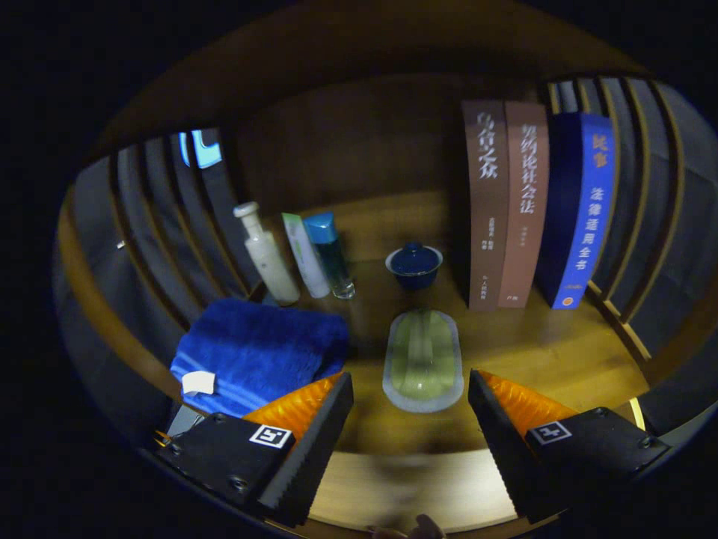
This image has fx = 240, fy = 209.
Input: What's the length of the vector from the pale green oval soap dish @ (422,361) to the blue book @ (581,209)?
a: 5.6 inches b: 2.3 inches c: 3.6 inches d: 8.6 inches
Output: d: 8.6 inches
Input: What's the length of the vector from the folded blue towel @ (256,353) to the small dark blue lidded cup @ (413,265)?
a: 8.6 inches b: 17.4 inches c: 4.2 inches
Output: a: 8.6 inches
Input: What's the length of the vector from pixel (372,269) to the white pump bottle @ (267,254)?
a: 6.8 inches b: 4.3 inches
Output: a: 6.8 inches
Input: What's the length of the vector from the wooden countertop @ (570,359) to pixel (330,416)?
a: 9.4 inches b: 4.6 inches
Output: a: 9.4 inches
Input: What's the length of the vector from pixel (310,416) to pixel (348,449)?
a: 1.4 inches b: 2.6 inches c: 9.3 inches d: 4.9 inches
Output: d: 4.9 inches
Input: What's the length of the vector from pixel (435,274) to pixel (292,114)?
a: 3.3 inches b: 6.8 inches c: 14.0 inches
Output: c: 14.0 inches
